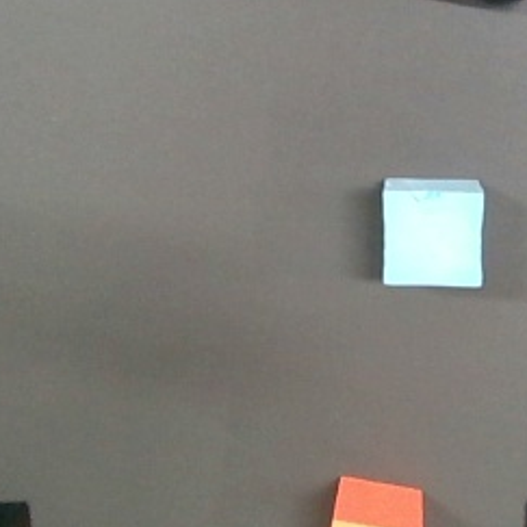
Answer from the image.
> Looking at the picture, what's the actual width of the light blue matte cube at (434,215)? Use inches. Digits only.
2.3
